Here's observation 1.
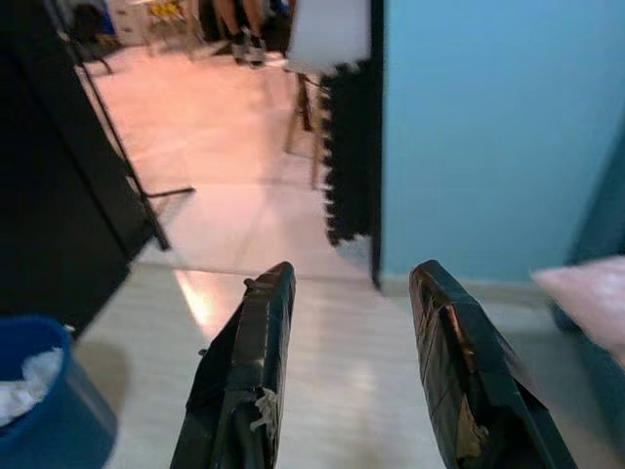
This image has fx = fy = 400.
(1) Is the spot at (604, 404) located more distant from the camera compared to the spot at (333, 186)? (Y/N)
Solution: N
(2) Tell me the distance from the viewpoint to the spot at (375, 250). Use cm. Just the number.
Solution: 100.3
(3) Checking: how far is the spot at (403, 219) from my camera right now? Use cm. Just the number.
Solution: 91.4
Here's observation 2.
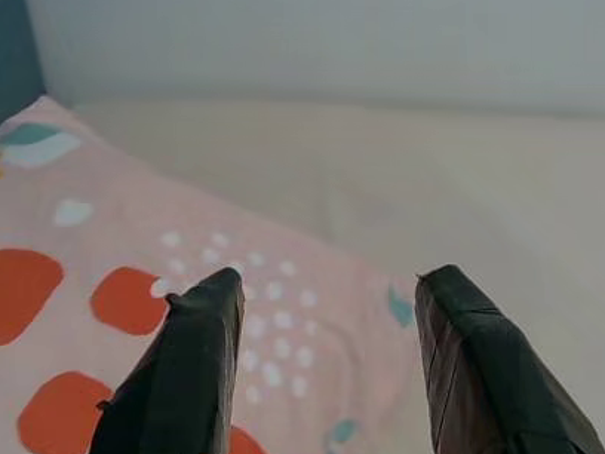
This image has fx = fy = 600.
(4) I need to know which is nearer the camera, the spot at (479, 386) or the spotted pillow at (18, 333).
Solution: spot at (479, 386)
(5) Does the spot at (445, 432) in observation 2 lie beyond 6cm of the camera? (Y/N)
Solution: Y
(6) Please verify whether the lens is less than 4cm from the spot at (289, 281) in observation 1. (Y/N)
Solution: N
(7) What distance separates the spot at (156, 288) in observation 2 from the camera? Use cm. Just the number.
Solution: 34.8
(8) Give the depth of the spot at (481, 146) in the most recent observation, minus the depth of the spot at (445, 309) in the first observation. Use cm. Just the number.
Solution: 72.2
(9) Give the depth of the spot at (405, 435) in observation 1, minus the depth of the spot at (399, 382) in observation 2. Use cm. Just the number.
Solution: 32.2
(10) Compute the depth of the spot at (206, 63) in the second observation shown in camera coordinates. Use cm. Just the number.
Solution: 81.4
